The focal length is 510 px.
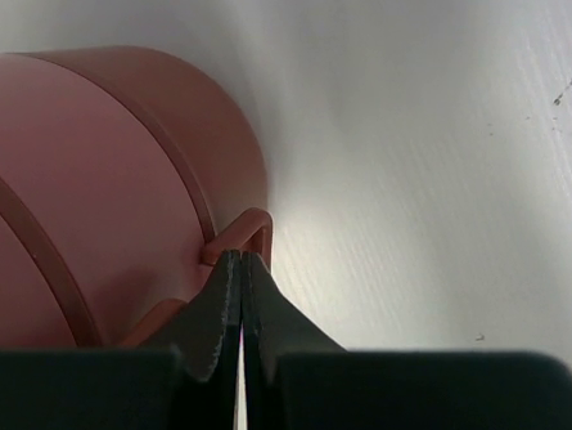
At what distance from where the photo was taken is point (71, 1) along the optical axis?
25.3 centimetres

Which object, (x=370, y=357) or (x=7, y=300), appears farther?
(x=7, y=300)

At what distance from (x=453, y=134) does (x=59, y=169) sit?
17.5 cm

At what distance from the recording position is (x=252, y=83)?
0.246m

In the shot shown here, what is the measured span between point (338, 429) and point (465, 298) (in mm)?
245

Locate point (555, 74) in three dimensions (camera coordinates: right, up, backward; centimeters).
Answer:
(11.2, 5.9, -21.4)

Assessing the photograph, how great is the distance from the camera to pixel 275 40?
0.772 ft

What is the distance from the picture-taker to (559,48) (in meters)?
0.210

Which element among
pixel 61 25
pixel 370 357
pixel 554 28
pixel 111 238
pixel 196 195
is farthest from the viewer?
pixel 61 25

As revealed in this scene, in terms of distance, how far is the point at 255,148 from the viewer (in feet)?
0.796

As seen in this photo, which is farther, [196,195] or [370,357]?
[196,195]

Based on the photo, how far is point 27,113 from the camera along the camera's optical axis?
123 mm

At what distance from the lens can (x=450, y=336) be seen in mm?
269

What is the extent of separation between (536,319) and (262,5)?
0.200 m

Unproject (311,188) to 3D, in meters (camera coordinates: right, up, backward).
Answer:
(0.013, 0.014, -0.258)

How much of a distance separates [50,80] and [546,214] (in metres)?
0.213

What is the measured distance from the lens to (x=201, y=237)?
0.536 ft

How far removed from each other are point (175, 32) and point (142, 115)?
4.11 inches

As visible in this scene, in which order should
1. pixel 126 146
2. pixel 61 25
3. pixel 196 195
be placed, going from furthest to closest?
pixel 61 25
pixel 196 195
pixel 126 146

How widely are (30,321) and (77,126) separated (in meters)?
0.056

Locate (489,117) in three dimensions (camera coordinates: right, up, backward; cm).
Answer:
(8.9, 4.3, -22.6)

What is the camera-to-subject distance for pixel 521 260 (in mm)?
246

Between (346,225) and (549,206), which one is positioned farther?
(346,225)
